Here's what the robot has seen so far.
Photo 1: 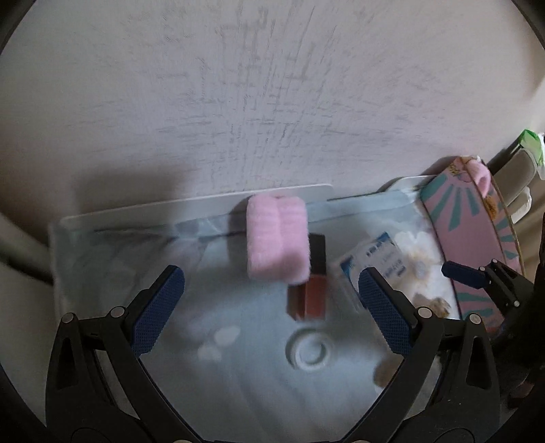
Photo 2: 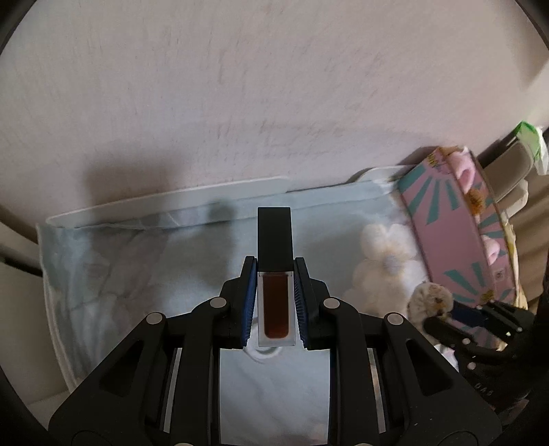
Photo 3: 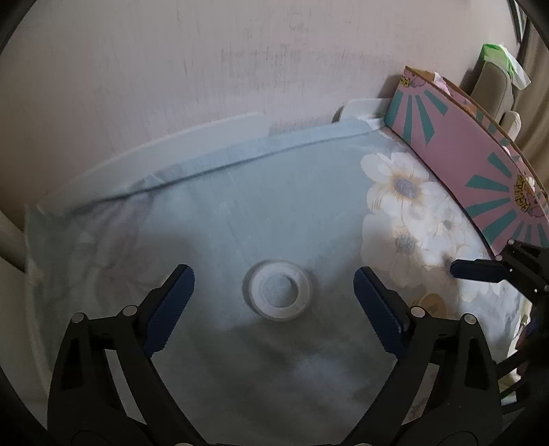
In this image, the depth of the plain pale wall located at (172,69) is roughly 13.1 centimeters.
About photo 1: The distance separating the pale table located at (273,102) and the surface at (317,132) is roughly 4.6 centimeters.
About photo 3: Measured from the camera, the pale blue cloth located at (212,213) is 18.8 centimeters away.
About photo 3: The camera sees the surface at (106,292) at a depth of 13.8 centimeters.
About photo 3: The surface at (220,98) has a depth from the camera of 17.5 centimeters.
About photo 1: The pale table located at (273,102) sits 12.3 centimeters from the camera.
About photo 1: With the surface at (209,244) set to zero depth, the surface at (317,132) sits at -4.5 centimeters.
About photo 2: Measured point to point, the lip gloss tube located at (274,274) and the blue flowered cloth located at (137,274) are 16.4 centimeters apart.
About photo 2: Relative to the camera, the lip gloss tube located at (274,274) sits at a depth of 11.8 centimeters.
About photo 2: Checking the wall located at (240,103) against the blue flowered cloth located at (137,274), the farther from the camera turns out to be the blue flowered cloth.
